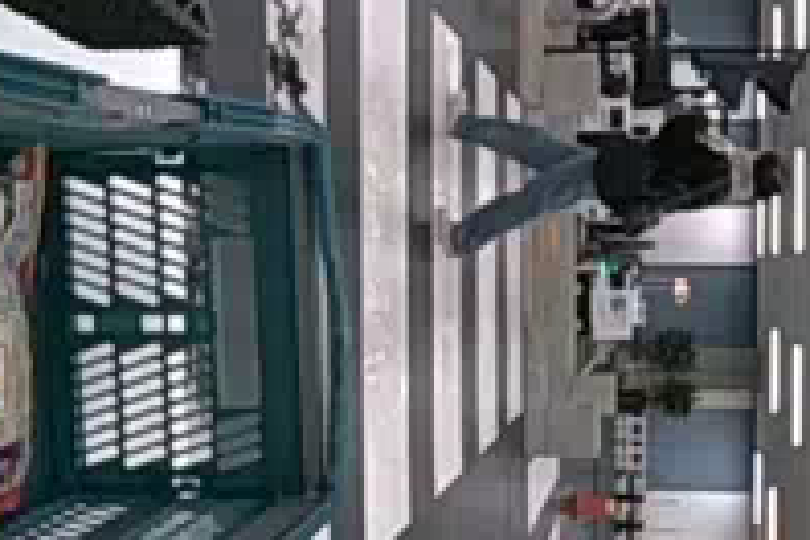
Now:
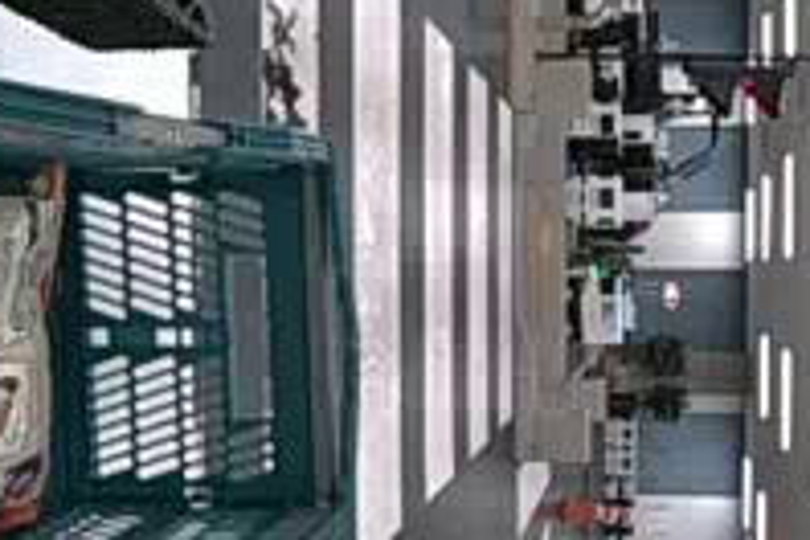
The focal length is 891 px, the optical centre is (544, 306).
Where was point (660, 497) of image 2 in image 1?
[671, 492]
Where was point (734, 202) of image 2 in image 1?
[744, 197]
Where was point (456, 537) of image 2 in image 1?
[465, 533]
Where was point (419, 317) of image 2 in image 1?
[427, 312]
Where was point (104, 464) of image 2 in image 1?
[90, 452]
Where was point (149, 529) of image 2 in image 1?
[134, 519]
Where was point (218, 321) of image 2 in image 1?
[205, 306]
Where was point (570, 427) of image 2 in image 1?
[580, 422]
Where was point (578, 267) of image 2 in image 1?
[588, 263]
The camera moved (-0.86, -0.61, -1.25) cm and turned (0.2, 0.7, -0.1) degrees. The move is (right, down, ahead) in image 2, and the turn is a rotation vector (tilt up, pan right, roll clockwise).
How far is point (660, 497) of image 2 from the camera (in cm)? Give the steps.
Same point in image 1: (671, 492)
Lens distortion: small
Without the rotation = (671, 492) rotated by (-0.2, -0.7, 0.1) degrees = (660, 495)
Shift in y = 495 − 497 = -2 px, too small to triangulate
Depth by eye ≈ 1397.7 cm
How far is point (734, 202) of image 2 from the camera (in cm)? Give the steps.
Same point in image 1: (744, 197)
Lens distortion: small
Without the rotation = (744, 197) rotated by (-0.2, -0.7, 0.1) degrees = (733, 201)
Shift in x = 733 − 734 = -1 px, too small to triangulate
Depth by eye ≈ 1378.2 cm
